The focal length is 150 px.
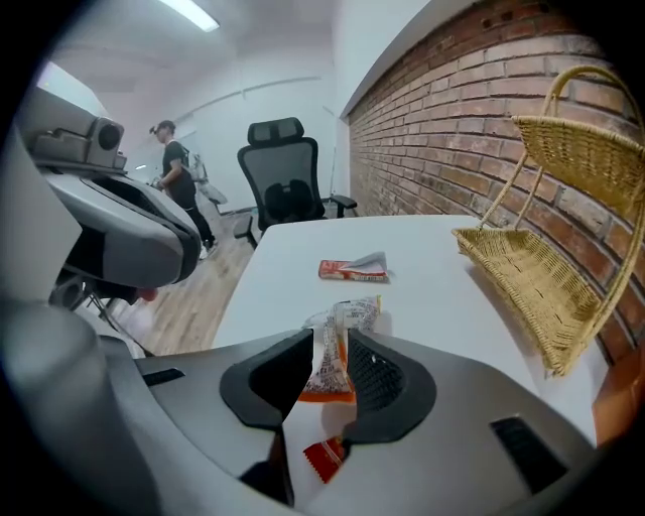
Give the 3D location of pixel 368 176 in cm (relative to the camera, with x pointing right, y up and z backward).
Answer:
(37.0, 79.3, -138.6)

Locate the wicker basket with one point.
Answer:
(535, 272)

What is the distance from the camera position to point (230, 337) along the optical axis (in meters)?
0.14

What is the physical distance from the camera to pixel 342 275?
0.20 meters

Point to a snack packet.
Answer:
(343, 319)

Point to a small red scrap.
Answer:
(325, 460)

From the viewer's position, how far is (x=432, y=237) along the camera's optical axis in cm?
27.3

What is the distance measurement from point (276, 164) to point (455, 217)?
0.98m

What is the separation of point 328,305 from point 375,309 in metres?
0.06

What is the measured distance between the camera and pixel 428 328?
0.14 m

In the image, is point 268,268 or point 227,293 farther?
point 227,293

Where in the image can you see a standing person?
(178, 186)

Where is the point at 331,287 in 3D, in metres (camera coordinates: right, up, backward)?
(0.000, -0.039, -0.191)

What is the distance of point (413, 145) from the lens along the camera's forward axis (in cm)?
59.9

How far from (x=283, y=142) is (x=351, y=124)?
1.53m

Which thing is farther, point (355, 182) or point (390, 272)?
point (355, 182)

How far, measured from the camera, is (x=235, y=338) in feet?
0.45

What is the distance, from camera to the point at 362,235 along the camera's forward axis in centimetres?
29.0

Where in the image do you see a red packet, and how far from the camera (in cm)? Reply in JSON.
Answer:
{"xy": [353, 268], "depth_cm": 19.9}

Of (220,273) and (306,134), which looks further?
(306,134)

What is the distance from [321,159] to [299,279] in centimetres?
256.7

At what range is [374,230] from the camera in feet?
1.00
